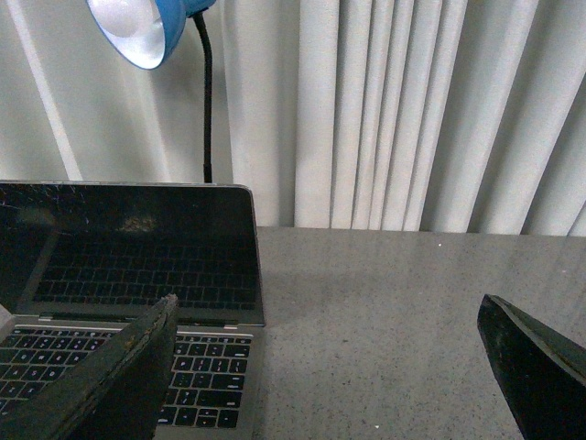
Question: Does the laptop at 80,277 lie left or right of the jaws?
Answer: Left

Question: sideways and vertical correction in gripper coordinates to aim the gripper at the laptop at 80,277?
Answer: Left 9.1 inches / down 6.6 inches

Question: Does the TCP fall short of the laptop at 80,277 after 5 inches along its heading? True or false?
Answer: True

